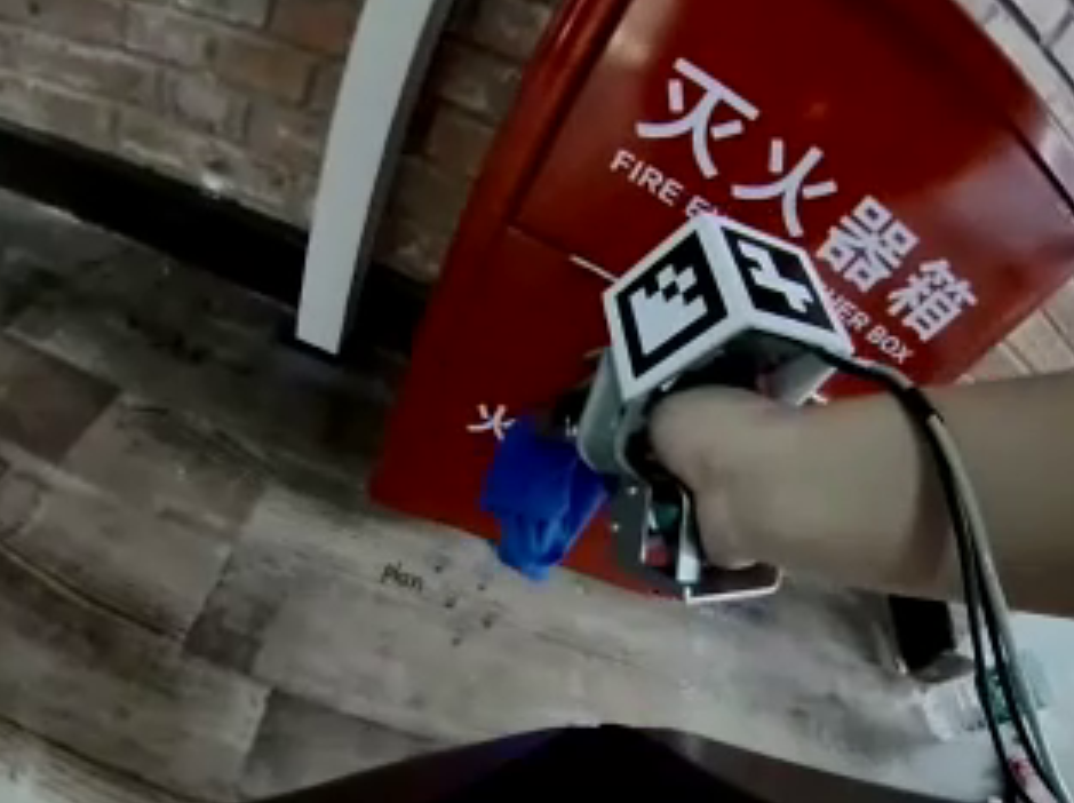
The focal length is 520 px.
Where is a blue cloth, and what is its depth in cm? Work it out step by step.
Location: (540, 485)
Edges: (492, 470), (578, 532)
Span in the image = √((578 - 492)² + (532 - 470)²) = 106 px
True span ≈ 7.4 cm
Distance from the camera = focal length × true span / span in the image = 520 × 7.4 / 106 = 36.3 cm
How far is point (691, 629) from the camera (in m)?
0.589
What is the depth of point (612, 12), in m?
0.188
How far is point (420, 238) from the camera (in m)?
0.506
